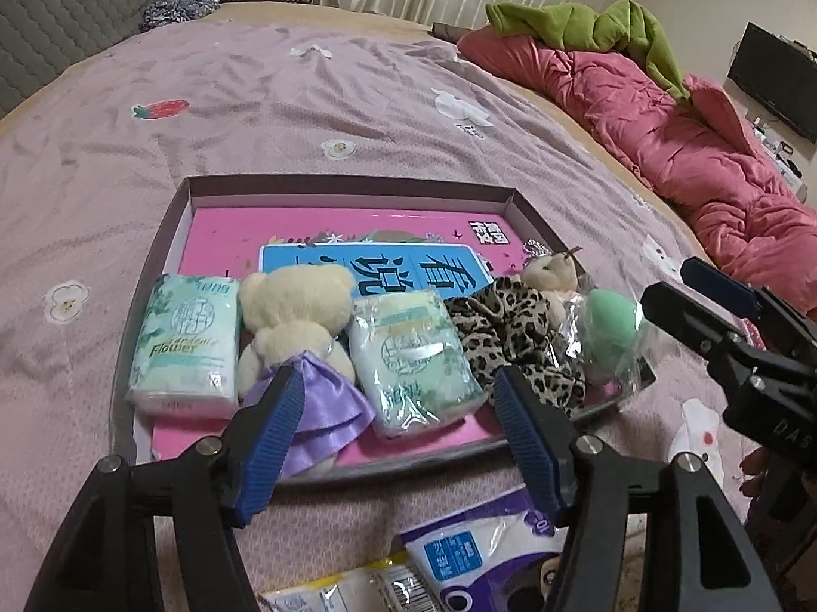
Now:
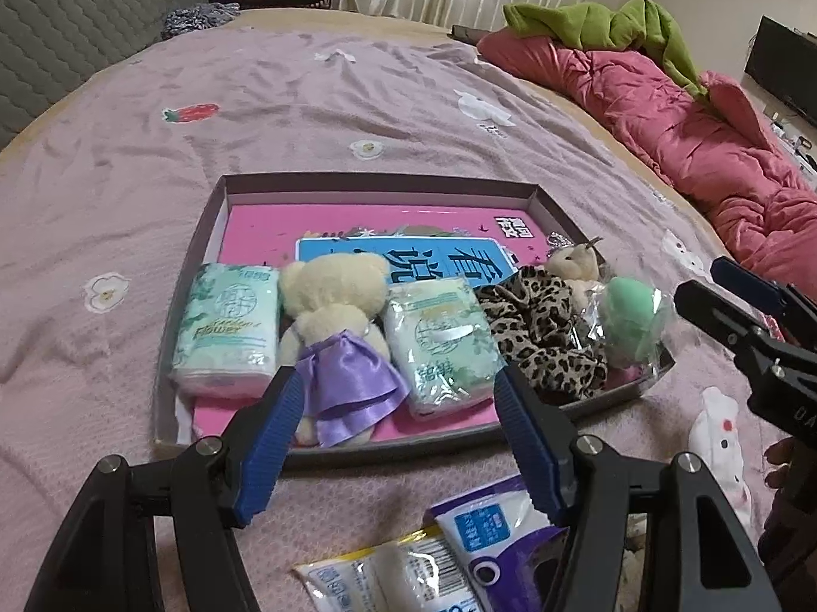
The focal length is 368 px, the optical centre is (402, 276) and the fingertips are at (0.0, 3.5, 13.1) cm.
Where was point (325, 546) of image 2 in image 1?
[291, 573]
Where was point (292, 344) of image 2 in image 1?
[252, 363]
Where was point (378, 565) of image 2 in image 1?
[345, 593]
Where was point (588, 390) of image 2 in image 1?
[565, 410]
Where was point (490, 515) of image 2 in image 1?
[461, 543]
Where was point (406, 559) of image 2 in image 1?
[375, 587]
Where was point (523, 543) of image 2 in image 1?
[495, 573]
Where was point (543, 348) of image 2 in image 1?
[518, 365]
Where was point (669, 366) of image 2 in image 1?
[650, 381]
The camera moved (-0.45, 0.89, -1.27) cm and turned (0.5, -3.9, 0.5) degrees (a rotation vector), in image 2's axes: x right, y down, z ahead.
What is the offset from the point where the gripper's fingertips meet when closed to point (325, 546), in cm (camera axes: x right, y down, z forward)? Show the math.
Match in image 1: (291, 573)
Lens distortion: too large to triangulate
Estimated depth ≈ 12.8 cm
Right of the camera ≈ -3.4 cm
Down from the camera ≈ 11.9 cm
Offset = (right, down, depth) - fingertips = (-3.4, 11.9, 12.8) - (0.0, 3.5, 13.1) = (-3.4, 8.4, -0.3) cm
Is that point where the fingertips would close? no
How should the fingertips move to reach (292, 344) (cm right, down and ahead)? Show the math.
Match in image 1: (252, 363)
Lens distortion: too large to triangulate
Estimated depth ≈ 17.5 cm
Right of the camera ≈ -5.4 cm
Down from the camera ≈ 3.4 cm
Offset = (right, down, depth) - fingertips = (-5.4, 3.4, 17.5) - (0.0, 3.5, 13.1) = (-5.4, -0.1, 4.4) cm
Is that point where the fingertips would close? no
